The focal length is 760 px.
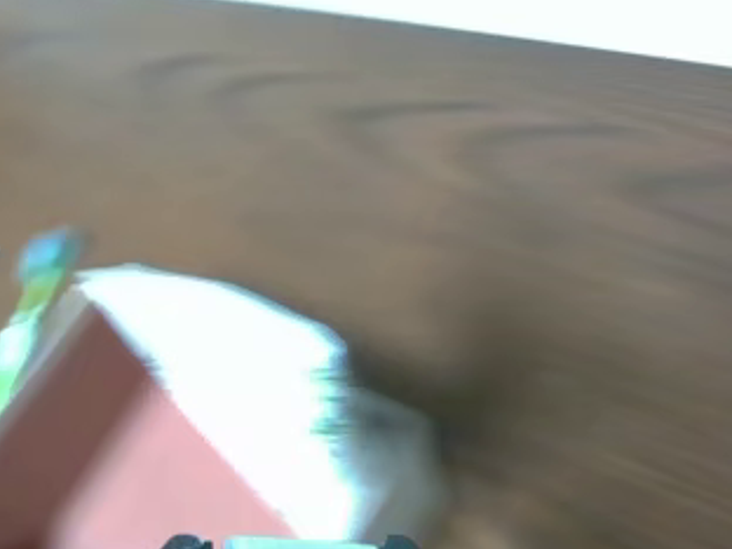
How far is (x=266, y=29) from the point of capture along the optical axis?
0.628m

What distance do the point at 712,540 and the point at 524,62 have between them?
0.327 meters

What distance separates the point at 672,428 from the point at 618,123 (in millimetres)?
200

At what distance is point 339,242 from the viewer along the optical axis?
1.592 feet

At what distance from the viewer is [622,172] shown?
46.7 cm

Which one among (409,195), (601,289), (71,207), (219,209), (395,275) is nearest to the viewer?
(601,289)

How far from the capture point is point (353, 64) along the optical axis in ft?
1.897

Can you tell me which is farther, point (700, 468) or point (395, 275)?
point (395, 275)

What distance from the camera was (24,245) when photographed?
0.552 m

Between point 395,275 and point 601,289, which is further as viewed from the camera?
point 395,275

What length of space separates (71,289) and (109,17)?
309 millimetres

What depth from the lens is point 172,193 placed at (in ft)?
1.790

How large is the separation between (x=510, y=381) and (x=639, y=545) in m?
0.100

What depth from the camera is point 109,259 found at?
20.64 inches

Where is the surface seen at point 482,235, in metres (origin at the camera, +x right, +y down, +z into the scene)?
(0.067, -0.022, 0.464)

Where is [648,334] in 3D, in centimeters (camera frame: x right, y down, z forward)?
(14.3, 3.1, 40.5)

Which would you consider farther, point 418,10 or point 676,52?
point 418,10

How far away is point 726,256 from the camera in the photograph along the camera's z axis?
1.382 ft

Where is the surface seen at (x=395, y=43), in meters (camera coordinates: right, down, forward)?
(0.020, -0.170, 0.579)

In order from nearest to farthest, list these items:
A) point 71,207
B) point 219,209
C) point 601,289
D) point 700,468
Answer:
point 700,468, point 601,289, point 219,209, point 71,207

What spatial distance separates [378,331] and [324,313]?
37 millimetres

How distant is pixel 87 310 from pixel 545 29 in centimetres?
35.1

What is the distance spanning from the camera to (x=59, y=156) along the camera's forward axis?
60.2cm
